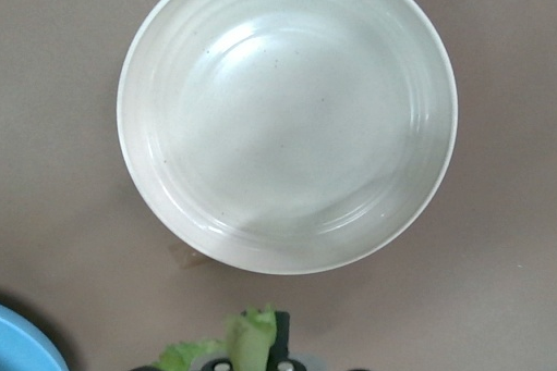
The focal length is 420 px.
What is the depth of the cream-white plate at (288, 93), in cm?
24.5
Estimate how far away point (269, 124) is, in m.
0.266
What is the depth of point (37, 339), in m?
0.323
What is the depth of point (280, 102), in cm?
26.0
